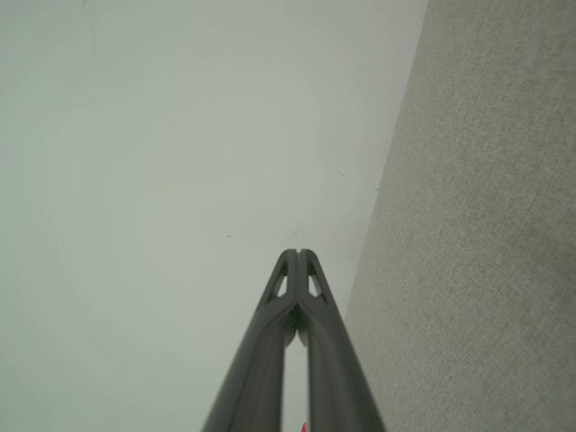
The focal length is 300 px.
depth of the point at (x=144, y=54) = 54.3 centimetres
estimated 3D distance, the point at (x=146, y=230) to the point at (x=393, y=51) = 63.3 centimetres
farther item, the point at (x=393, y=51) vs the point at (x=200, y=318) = The point at (x=200, y=318)
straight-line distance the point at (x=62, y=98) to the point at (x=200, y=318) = 56.6 centimetres
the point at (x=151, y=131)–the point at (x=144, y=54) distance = 14.0 centimetres
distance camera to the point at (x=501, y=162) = 16.2 centimetres
